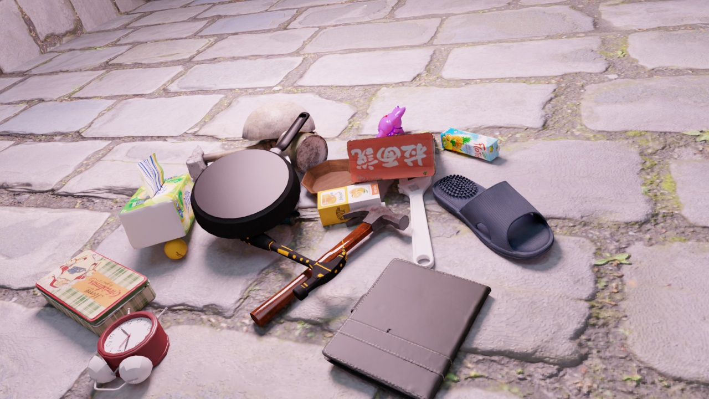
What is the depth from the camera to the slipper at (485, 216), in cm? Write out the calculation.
Edge pixels: (450, 174), (540, 255)
Physical size across the line of sight ≈ 20.3 cm
Apparent size = sqrt((540 - 450)^2 + (255 - 174)^2) = 121 px
Focal length ≈ 510 px
Distance = focal length * physical size / apparent size = 510 * 20.3 / 121 = 85.6 cm
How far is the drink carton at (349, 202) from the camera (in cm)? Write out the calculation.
Edge pixels: (317, 209), (380, 196)
Physical size across the line of sight ≈ 12.1 cm
Apparent size = sqrt((380 - 317)^2 + (209 - 196)^2) = 64 px
Distance = focal length * physical size / apparent size = 510 * 12.1 / 64 = 96.4 cm
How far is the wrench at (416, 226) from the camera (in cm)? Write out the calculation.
Edge pixels: (416, 177), (420, 265)
Physical size across the line of sight ≈ 15.7 cm
Apparent size = sqrt((420 - 416)^2 + (265 - 177)^2) = 88 px
Distance = focal length * physical size / apparent size = 510 * 15.7 / 88 = 91.0 cm
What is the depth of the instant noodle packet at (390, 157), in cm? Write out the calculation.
Edge pixels: (348, 162), (434, 153)
Physical size across the line of sight ≈ 17.7 cm
Apparent size = sqrt((434 - 348)^2 + (162 - 153)^2) = 86 px
Distance = focal length * physical size / apparent size = 510 * 17.7 / 86 = 105.0 cm
